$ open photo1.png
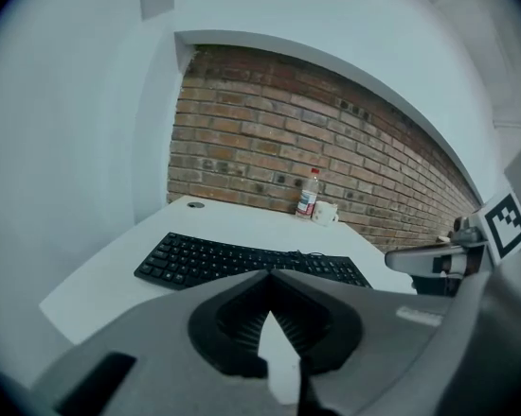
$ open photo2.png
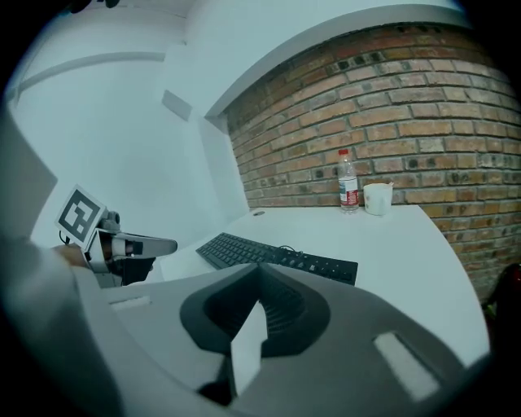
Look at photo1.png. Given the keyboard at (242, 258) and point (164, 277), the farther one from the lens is the keyboard at (242, 258).
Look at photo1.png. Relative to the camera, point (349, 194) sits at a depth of 64.2cm.
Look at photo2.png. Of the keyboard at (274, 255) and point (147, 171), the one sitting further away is point (147, 171).
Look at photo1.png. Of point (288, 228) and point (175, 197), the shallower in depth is point (288, 228).
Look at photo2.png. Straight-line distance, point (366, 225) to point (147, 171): 99.1cm.
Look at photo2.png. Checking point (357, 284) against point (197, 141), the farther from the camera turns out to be point (197, 141).
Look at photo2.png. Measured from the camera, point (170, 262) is 37.7cm away.
